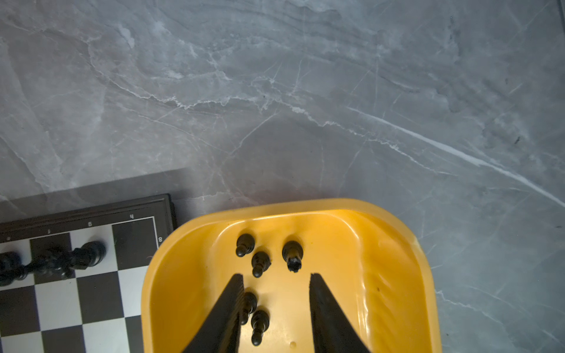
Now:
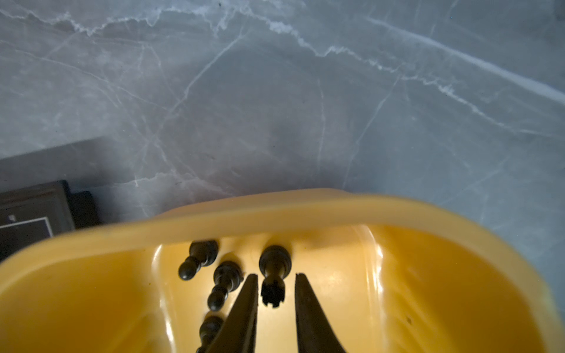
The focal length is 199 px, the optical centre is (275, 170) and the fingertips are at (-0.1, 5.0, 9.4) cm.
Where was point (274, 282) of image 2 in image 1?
[295, 257]
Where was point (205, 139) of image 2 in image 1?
[250, 172]
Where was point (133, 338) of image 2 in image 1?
[197, 300]
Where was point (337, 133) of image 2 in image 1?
[331, 170]
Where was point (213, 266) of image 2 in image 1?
[250, 255]
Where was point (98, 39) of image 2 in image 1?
[190, 111]
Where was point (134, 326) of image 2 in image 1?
[197, 293]
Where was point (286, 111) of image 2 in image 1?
[301, 156]
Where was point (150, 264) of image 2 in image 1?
[209, 250]
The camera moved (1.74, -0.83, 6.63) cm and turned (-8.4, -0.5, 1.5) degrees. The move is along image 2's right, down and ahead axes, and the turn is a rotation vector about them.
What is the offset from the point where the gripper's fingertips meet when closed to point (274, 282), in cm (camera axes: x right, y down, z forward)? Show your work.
In image 1: (295, 257)
Lens distortion: small
Corrected for the turn = (295, 257) rotated by (8.4, 0.5, -1.5) degrees = (297, 224)
Parallax in y = 224 - 282 = -58 px
Pixels from centre = 224 - 170 = 54 px
Depth = (focal length × move down - pixels from centre × move ahead) / parallax = (199 × (-0.83) - 54 × 6.63) / (-58) = (-165.17 - 358.02) / (-58) = -523.19 / (-58) = 9.0 cm
Right of the camera ≈ -0.1 cm
Down from the camera ≈ 4.8 cm
From the fingertips = (right, down, depth) - fingertips = (-0.1, 4.8, 9.0) - (-0.1, 5.0, 9.4) = (0.0, -0.2, -0.4) cm
Between the fingers? yes
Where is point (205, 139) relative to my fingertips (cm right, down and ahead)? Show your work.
In image 1: (250, 172)
Lens distortion: small
Corrected for the turn = (250, 172) rotated by (8.4, 0.5, -1.5) degrees = (251, 143)
Parallax in x = 251 - 205 = 46 px
Pixels from centre = 251 - 275 = -24 px
Depth = (focal length × move right - pixels from centre × move ahead) / parallax = (199 × 1.74 - (-24) × 6.63) / 46 = (346.26 - (-159.12)) / 46 = 505.38 / 46 = 11.0 cm
Right of the camera = (x - centre x) × depth / focal length = (205 - 275) × 11.0 / 199 = -3.9 cm
Down from the camera = (y - centre y) × depth / focal length = (139 - 170) × 11.0 / 199 = -1.7 cm
From the fingertips = (right, down, depth) - fingertips = (-3.9, -1.7, 11.0) - (-0.1, 5.0, 9.4) = (-3.8, -6.7, 1.6) cm
Between the fingers? no
